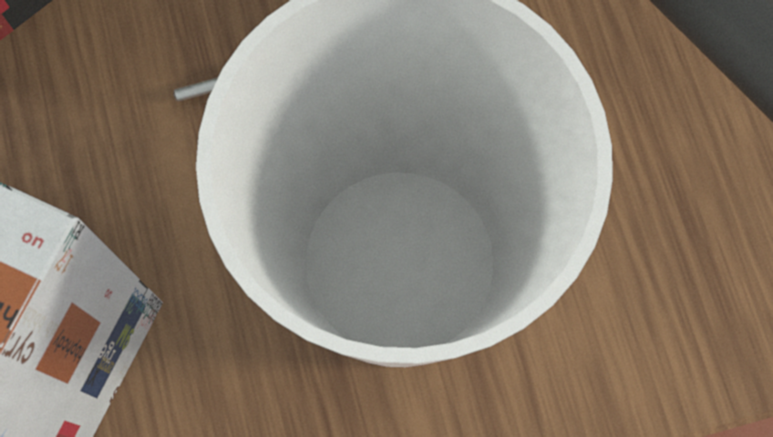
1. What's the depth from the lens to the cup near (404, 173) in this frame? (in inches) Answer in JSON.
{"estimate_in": 13.1}
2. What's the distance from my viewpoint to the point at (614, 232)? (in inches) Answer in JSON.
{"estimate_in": 13.0}
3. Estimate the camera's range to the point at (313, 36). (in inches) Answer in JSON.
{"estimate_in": 9.9}
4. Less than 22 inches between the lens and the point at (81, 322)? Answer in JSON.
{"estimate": true}
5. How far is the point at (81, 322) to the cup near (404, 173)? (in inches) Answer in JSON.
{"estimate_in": 4.3}
